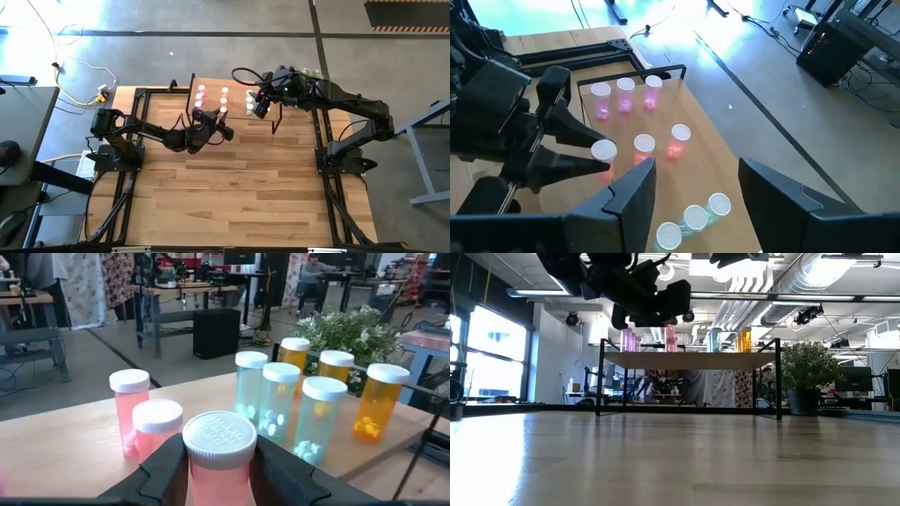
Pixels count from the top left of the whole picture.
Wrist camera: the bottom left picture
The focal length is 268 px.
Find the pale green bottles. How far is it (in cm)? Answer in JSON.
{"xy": [278, 398], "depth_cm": 20.2}
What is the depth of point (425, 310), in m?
4.995
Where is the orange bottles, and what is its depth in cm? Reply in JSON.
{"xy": [378, 402], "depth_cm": 20.9}
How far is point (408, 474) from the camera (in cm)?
40.0
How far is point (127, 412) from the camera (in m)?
0.187
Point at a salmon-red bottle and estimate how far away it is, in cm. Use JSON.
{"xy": [217, 472], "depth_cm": 9.3}
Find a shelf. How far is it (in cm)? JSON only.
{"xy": [81, 435], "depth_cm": 22.7}
